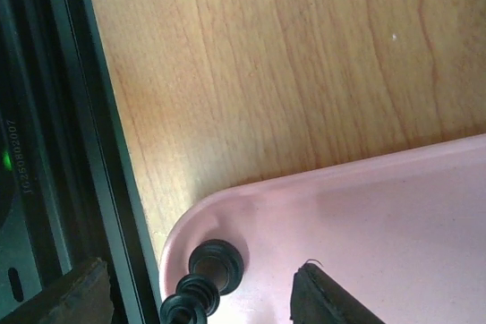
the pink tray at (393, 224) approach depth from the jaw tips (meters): 0.018
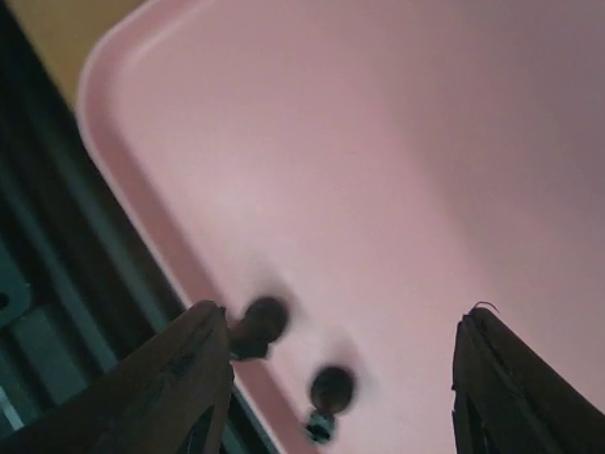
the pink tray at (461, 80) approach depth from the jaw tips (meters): 0.099
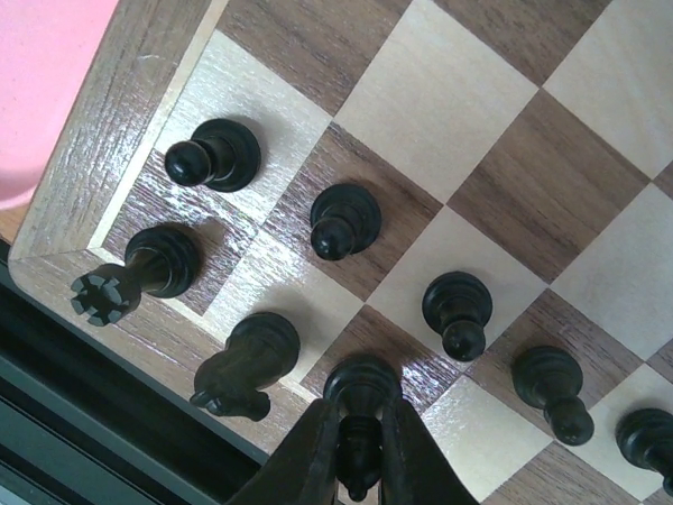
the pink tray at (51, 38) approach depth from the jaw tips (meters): 0.060
